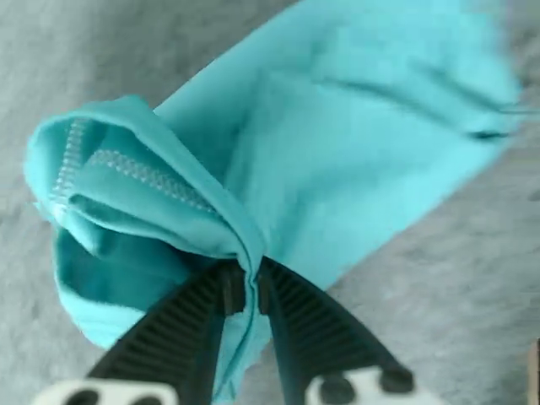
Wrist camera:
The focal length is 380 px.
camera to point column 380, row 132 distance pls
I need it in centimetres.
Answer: 15.6 centimetres
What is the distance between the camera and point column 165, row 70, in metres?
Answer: 0.172 metres
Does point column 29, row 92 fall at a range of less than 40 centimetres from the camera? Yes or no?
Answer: Yes
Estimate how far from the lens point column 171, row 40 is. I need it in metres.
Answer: 0.168 metres
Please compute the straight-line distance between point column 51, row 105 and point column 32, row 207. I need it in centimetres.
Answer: 5.4 centimetres
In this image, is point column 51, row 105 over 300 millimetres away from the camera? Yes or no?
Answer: No
